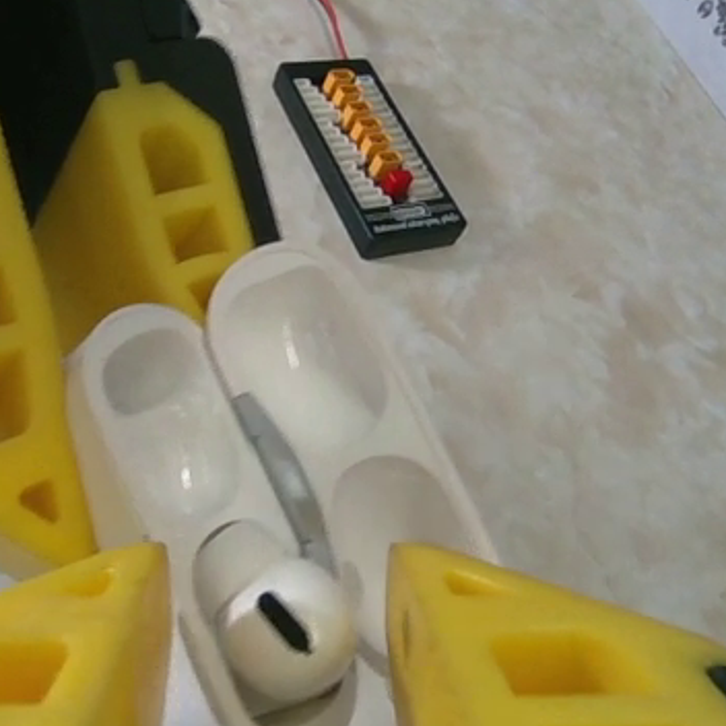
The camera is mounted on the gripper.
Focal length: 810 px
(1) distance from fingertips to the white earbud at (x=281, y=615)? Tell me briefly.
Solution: From the end effector fingertips to the white earbud at (x=281, y=615) it is 0.3 cm.
